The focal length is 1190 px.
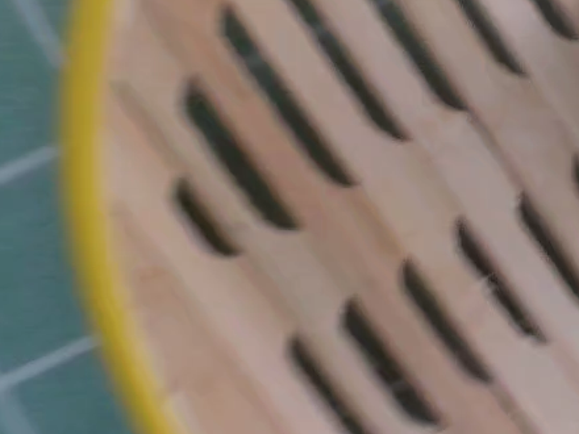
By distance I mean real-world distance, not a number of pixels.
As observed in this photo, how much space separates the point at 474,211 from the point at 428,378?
36 millimetres

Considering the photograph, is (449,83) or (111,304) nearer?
(111,304)

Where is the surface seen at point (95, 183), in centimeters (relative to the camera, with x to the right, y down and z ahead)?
(-3.4, -0.6, 21.2)

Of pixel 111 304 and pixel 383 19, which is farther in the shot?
pixel 383 19

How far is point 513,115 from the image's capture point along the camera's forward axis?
24.1 centimetres

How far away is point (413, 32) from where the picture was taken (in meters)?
0.243

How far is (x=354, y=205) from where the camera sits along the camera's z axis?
9.40 inches

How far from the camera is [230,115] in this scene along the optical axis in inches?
9.34

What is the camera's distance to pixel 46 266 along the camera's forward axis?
0.862 feet

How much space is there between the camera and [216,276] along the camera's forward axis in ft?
0.768

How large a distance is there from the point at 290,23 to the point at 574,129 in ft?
0.202

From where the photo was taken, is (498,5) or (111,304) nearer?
(111,304)

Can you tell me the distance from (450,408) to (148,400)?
65mm

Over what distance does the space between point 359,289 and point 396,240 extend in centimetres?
1.3

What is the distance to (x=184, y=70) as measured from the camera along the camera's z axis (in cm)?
23.6

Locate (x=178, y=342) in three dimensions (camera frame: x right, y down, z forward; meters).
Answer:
(-0.021, 0.024, 0.229)

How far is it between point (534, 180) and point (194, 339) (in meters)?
0.076

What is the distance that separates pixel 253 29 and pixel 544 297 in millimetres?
80

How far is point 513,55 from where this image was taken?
0.241 meters

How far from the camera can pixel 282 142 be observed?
238 millimetres

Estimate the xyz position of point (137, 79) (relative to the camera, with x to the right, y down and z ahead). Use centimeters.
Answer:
(-2.9, -2.7, 23.6)
